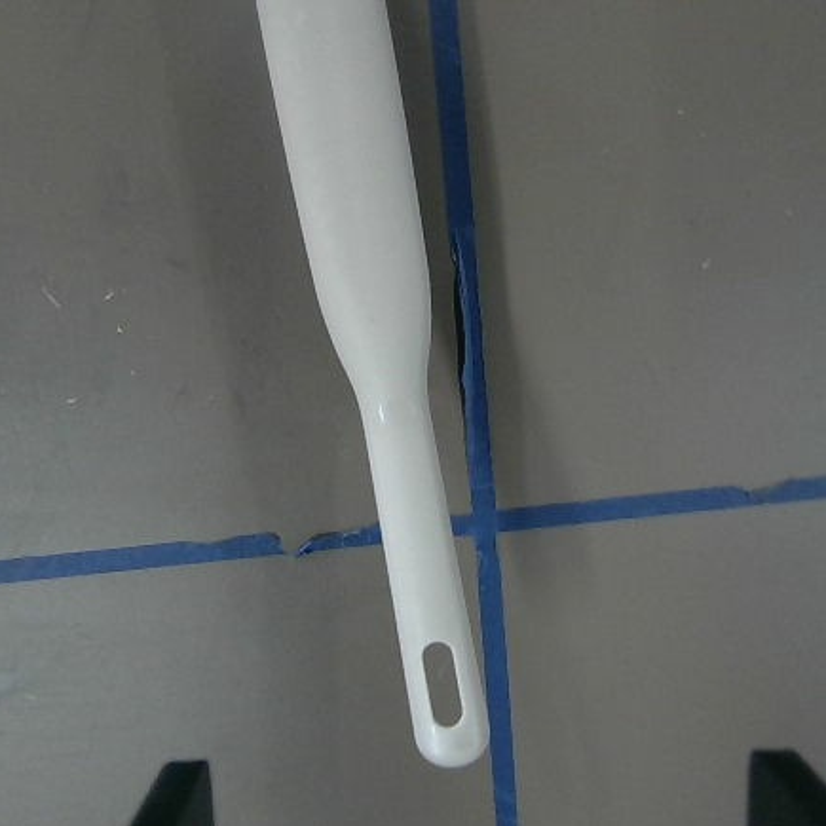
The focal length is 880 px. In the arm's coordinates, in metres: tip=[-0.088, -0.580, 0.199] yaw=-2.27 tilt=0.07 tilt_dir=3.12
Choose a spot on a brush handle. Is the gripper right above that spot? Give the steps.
Brush handle: at (331, 57)
Spot straight below the gripper: (430, 573)
Error right in the image ≈ -0.026 m
Error up in the image ≈ 0.161 m
Image right, in the arm's axes = (cos(yaw), sin(yaw)) = (cos(-2.27), sin(-2.27)) = (-0.644, -0.765)
Image up, in the arm's axes = (-sin(yaw), cos(yaw)) = (0.765, -0.644)
Move = error right · image right + error up · image up = -0.026 · (-0.644, -0.765) + 0.161 · (0.765, -0.644) = (0.140, -0.084) m
Target = tip + move = (-0.088, -0.580) + (0.140, -0.084) = (0.052, -0.664) m
Distance to move = √(0.140² + (-0.084)²) = 0.163 m
Lined up (within 0.02 m)? 0.163 ≥ 0.02, so no
